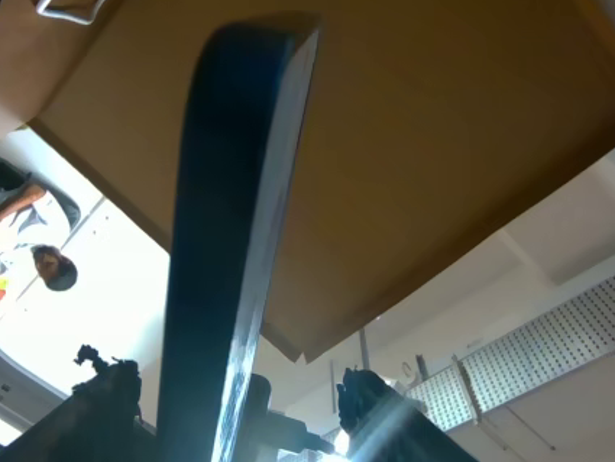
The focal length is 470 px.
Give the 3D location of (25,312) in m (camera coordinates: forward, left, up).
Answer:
(3.008, 1.931, -0.558)

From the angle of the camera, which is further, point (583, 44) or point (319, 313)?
point (319, 313)

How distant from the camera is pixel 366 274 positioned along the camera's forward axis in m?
1.012

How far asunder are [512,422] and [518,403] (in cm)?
14.5

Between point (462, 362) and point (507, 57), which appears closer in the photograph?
point (507, 57)

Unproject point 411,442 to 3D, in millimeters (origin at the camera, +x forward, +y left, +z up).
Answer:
(73, -15, -32)

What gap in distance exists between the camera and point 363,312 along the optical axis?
1061 millimetres

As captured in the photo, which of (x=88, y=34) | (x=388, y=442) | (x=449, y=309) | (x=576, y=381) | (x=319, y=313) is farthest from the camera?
(x=449, y=309)

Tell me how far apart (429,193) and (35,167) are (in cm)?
234.3

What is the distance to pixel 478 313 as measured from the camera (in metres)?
3.013

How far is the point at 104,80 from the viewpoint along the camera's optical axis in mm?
830

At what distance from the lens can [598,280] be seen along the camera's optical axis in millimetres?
2776

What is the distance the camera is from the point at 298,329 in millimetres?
1103

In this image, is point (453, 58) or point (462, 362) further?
point (462, 362)

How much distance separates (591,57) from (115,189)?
0.863 m

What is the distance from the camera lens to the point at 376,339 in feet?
10.674

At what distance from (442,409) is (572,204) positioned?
1488 mm

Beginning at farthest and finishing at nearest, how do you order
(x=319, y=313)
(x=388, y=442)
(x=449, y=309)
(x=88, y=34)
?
(x=449, y=309) > (x=319, y=313) > (x=88, y=34) > (x=388, y=442)

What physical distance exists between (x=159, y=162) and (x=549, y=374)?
2641 mm

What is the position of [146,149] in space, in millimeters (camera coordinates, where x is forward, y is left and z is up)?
(892, 316, 160)

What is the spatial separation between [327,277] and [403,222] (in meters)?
0.201

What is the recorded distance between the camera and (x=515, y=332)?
302.7 cm

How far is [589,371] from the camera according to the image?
2697 mm
